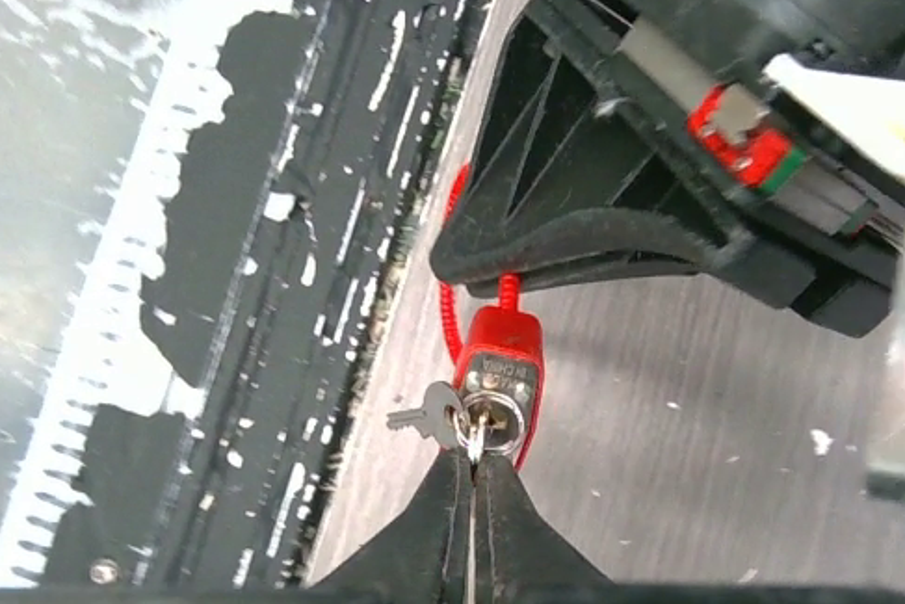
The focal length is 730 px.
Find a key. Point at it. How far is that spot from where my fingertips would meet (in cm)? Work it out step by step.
Where the fingertips would meet: at (473, 469), depth ≈ 14.9 cm
Key: at (439, 415), depth ≈ 15.4 cm
Forward = object depth − fingertip depth = 15.4 − 14.9 = 0.5 cm
Right of the fingertips ≈ -0.7 cm
Down from the fingertips ≈ -1.1 cm
Straight-line distance = √(forward² + right² + down²) = √(0.5² + (-0.7)² + (-1.1)²) = 1.4 cm
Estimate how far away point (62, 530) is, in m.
0.315
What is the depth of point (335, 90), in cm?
33.3
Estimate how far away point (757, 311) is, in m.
0.312
